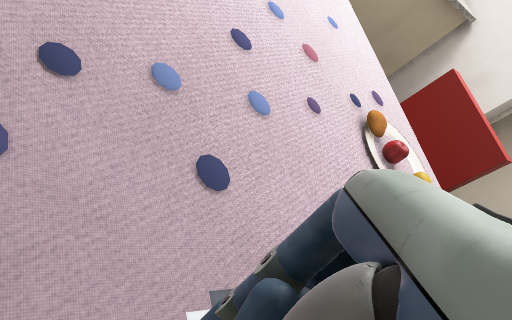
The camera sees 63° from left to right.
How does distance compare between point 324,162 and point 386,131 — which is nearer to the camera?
point 324,162

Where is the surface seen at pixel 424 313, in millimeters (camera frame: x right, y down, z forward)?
(25, 23, 61)

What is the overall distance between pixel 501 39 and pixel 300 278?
3441 millimetres

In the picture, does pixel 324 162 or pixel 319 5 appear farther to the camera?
pixel 319 5

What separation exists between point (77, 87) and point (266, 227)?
1.094 feet

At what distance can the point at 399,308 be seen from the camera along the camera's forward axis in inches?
2.64

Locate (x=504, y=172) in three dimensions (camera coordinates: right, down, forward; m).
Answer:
(1.879, 0.095, 3.155)

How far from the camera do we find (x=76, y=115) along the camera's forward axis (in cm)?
51.6

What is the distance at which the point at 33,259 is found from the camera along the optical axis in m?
0.40

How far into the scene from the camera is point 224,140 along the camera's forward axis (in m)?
0.68

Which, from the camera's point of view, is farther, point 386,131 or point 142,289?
point 386,131

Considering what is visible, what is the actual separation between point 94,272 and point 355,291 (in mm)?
415

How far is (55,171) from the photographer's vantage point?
461 mm

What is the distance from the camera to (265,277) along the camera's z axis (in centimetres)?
12.9

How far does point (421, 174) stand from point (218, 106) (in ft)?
2.08

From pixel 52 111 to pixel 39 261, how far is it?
184mm

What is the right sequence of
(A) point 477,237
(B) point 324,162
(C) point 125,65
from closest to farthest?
(A) point 477,237, (C) point 125,65, (B) point 324,162

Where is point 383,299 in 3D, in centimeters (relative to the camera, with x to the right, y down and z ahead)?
(2.2, 2.4, 7.2)

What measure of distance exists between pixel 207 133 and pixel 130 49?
0.17 meters

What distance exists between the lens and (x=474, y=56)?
308.3 cm

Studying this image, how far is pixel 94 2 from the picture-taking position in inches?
25.20

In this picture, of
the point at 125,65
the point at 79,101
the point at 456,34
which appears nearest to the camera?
the point at 79,101

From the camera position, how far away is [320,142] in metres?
0.89
